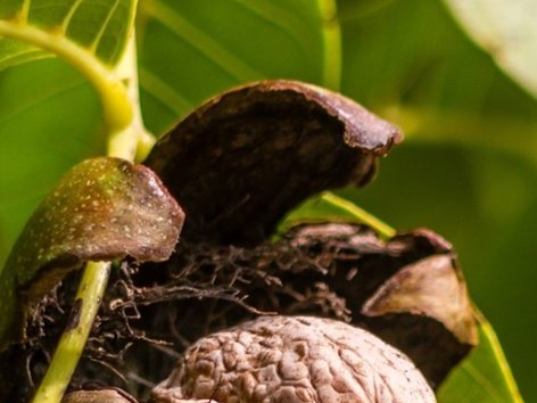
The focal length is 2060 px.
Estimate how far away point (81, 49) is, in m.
0.22
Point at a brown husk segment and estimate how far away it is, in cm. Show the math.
Position in the image: (265, 155)
Opposite edges: (167, 184), (393, 125)
Span in the image = sqrt((393 - 167)**2 + (184 - 125)**2) = 234 px
True span ~ 2.5 cm
Distance from the camera = focal length * true span / span in the image = 2060 * 2.5 / 234 = 22.0 cm
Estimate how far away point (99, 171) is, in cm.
20.1
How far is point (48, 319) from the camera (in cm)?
20.5
